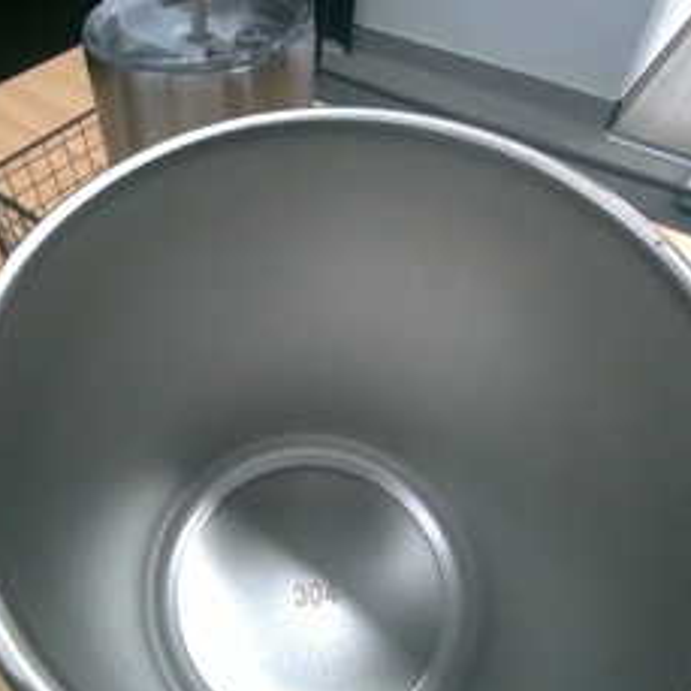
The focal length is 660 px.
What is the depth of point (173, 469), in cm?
10.2
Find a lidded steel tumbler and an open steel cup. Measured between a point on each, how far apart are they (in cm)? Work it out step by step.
Lidded steel tumbler: pixel (197, 61), depth ≈ 22.0 cm
Open steel cup: pixel (357, 454), depth ≈ 11.2 cm
Difference in the image plane ≈ 12.3 cm
Depth difference = 22.0 − 11.2 = 10.8 cm
Total distance = √(difference in the image plane² + depth difference²) = √(12.3² + 10.8²) = 16.4 cm
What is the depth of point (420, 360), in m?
0.099
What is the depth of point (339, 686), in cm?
9.6
